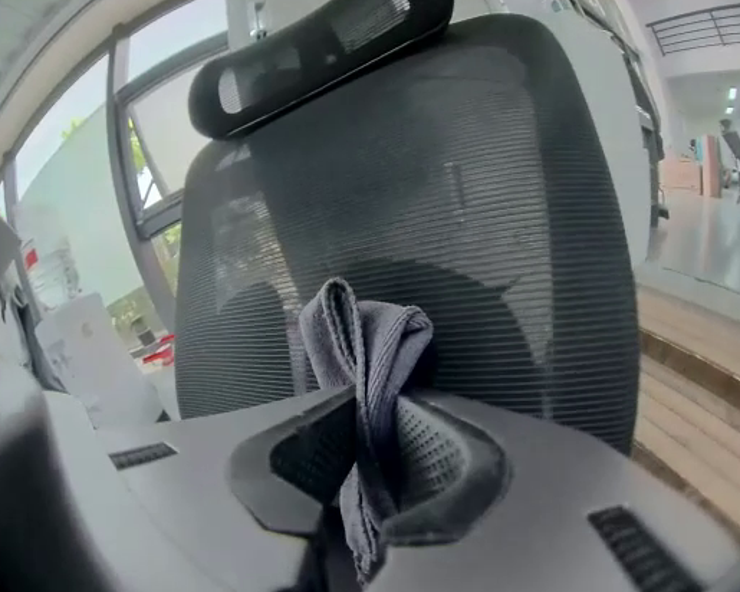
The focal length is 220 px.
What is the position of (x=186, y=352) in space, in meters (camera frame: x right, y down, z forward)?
(-0.231, 0.076, 0.227)

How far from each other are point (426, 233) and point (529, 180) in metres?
0.082

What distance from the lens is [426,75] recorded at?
14.5cm

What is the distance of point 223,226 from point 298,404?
0.233m

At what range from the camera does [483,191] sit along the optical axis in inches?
4.97

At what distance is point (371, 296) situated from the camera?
151mm

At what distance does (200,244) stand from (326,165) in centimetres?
19.7

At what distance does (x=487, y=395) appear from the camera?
12.4cm

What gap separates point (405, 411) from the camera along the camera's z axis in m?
0.093

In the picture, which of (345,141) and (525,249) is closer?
(525,249)

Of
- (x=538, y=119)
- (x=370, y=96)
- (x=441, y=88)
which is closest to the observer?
(x=538, y=119)

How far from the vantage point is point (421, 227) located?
0.463 ft

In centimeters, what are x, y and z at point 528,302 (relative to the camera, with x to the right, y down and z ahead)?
(9.5, 0.5, 11.5)

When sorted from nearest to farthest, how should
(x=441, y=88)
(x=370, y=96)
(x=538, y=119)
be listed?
(x=538, y=119)
(x=441, y=88)
(x=370, y=96)

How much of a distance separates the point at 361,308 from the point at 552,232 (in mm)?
128

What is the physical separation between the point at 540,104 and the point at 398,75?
0.137m

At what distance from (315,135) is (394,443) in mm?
253

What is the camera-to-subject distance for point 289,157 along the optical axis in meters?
0.188

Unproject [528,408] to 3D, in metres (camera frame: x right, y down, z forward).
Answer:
(0.103, 0.077, 0.118)

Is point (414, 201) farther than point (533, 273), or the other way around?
point (414, 201)

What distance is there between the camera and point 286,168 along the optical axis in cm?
18.8

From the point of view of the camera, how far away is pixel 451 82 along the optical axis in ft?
0.438

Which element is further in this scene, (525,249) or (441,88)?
(441,88)
